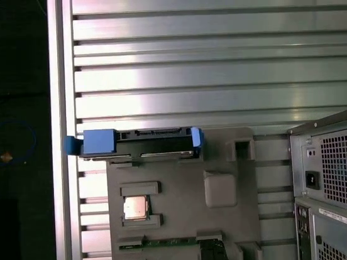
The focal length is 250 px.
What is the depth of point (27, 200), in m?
1.164
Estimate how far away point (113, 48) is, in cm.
37.5
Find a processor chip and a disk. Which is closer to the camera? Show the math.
Processor chip: pixel (135, 209), depth ≈ 35.1 cm
Disk: pixel (138, 142), depth ≈ 21.7 cm
Compare the depths: 21.7 < 35.1
Closer to the camera: disk
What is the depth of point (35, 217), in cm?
116.2
